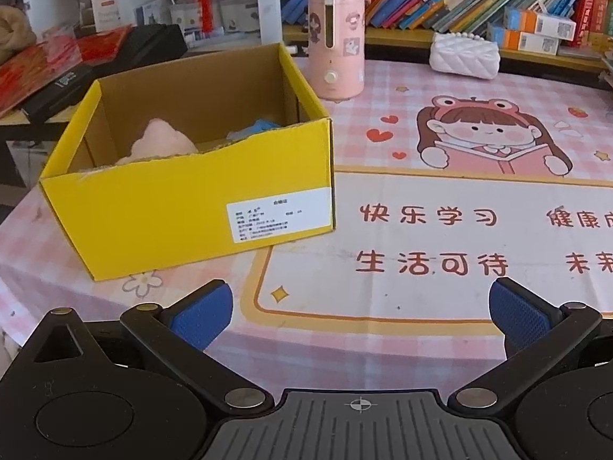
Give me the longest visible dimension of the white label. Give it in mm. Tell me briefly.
89 mm.
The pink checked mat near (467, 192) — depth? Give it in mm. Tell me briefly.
It's about 412 mm away.
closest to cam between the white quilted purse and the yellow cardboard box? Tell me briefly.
The closer one is the yellow cardboard box.
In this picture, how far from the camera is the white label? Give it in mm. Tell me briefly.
It's roughly 326 mm from the lens.
